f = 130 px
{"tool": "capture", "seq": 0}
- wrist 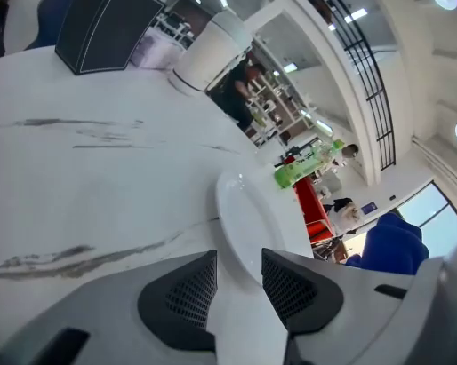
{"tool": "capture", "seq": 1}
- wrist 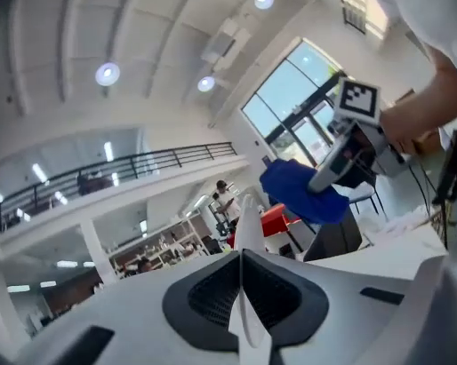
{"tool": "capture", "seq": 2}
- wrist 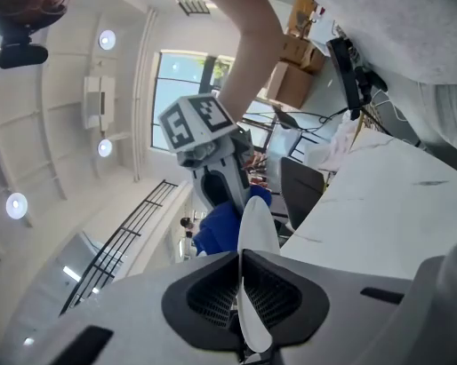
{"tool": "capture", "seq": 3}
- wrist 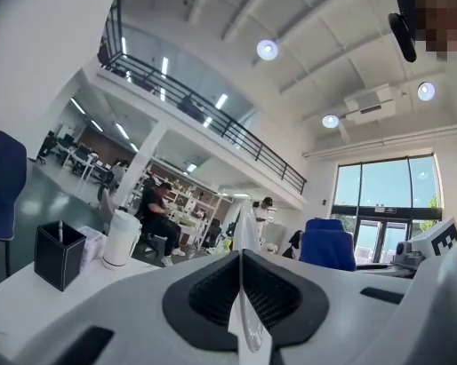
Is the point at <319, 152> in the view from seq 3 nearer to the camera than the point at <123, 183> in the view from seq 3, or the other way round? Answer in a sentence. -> The point at <123, 183> in the view from seq 3 is closest.
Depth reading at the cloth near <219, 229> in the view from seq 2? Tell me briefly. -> About 0.18 metres from the camera.
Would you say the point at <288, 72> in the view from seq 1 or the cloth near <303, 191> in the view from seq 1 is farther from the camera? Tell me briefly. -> Probably the point at <288, 72> in the view from seq 1.
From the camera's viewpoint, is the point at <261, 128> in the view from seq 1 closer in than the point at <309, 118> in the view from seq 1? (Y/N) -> N.
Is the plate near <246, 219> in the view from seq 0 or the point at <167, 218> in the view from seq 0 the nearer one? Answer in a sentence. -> The point at <167, 218> in the view from seq 0 sits closer.
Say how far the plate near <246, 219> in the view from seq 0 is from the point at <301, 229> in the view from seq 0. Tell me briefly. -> 0.27 metres or so.
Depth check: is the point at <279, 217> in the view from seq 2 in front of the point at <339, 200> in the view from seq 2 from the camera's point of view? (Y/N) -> N.
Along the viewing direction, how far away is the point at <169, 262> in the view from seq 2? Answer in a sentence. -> The point at <169, 262> in the view from seq 2 sits about 4.48 metres away.
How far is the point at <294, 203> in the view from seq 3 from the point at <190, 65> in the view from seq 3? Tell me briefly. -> 6.59 metres or so.
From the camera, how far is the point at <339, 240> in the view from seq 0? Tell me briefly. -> Approximately 2.70 metres.
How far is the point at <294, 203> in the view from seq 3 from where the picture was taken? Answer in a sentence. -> The point at <294, 203> in the view from seq 3 sits about 4.55 metres away.
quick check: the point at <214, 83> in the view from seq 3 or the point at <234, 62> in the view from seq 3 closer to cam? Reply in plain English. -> Should be the point at <234, 62> in the view from seq 3.
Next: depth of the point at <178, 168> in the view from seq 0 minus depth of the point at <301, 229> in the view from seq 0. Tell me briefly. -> -0.21 metres.
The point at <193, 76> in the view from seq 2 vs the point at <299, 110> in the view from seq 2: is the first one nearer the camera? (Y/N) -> N.
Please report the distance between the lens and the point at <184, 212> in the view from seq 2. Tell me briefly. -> 5.02 metres or so.
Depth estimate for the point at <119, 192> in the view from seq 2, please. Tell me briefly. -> The depth is 4.36 metres.
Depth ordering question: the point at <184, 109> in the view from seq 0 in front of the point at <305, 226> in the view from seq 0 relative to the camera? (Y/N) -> Y.
